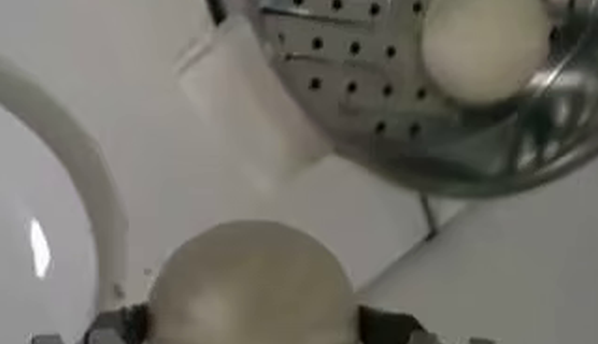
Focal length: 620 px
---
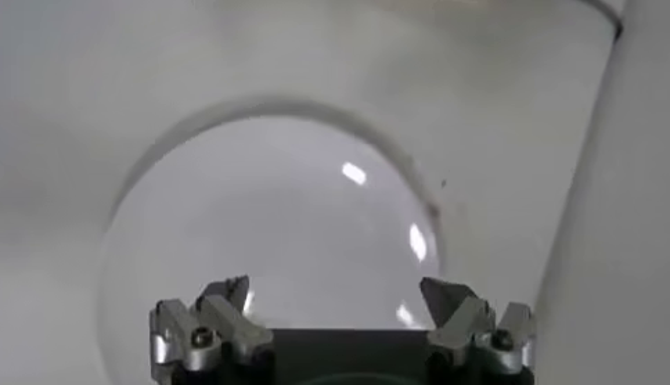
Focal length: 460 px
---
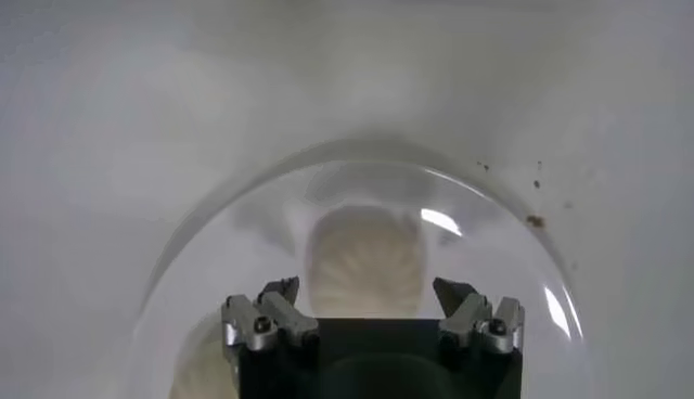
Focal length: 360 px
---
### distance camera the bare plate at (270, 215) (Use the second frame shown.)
42.5 centimetres

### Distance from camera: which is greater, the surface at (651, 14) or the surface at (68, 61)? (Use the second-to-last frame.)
the surface at (651, 14)

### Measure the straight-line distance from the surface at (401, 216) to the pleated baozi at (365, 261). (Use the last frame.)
4.2 centimetres

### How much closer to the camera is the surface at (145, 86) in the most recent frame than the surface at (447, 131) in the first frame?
14.7 centimetres

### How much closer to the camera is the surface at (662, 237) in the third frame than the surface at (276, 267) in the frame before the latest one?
13.3 centimetres

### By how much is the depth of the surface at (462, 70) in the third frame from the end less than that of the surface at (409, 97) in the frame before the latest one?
9.1 centimetres

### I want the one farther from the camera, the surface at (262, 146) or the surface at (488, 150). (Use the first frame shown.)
the surface at (488, 150)

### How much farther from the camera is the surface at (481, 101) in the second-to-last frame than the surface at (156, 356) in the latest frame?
26.1 centimetres

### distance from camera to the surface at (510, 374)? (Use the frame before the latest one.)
15.0 centimetres

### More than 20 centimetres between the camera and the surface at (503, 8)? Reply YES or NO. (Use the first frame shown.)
YES

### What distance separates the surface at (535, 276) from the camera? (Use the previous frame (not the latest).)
51.0 centimetres

